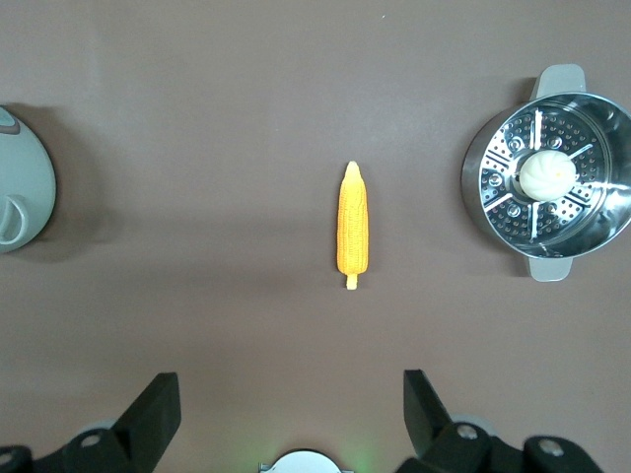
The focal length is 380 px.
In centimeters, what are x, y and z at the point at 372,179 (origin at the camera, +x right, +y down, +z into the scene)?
(8.9, -9.5, 62.3)

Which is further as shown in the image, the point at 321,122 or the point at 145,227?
the point at 145,227

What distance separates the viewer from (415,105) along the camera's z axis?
597 mm

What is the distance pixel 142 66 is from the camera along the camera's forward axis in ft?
1.976

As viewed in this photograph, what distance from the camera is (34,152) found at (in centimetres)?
58.5

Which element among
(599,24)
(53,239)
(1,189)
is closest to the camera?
(1,189)

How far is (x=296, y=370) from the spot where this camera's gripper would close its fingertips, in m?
0.561

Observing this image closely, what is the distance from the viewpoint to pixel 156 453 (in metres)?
0.126

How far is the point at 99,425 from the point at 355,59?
2.699 feet

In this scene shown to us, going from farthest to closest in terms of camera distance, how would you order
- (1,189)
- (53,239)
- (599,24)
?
(53,239) > (599,24) > (1,189)

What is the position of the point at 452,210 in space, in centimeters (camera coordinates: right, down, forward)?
(22.1, -4.6, 62.7)

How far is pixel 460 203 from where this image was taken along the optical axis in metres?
0.624

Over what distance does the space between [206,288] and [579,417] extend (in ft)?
2.341

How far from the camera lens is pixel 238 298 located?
0.673 m

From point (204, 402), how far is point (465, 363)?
48.7 centimetres

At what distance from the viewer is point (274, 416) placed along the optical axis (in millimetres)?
713

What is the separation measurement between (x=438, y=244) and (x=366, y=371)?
0.263m

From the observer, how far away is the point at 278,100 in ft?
1.982

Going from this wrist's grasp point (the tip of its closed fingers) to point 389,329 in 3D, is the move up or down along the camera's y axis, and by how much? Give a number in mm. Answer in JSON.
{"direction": "down", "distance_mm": 102}

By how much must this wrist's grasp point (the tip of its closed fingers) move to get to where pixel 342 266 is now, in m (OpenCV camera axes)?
(0.051, -0.013, 0.459)

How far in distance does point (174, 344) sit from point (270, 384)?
0.192 meters

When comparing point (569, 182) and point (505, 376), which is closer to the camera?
point (569, 182)

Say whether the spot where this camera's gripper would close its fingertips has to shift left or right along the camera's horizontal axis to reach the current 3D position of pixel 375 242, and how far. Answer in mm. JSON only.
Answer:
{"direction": "right", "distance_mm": 107}

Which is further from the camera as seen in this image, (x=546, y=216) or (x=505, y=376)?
(x=505, y=376)

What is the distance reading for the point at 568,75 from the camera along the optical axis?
52.1 centimetres

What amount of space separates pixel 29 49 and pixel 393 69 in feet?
1.900

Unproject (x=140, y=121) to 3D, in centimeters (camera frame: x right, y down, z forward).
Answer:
(-29.0, -19.0, 62.0)
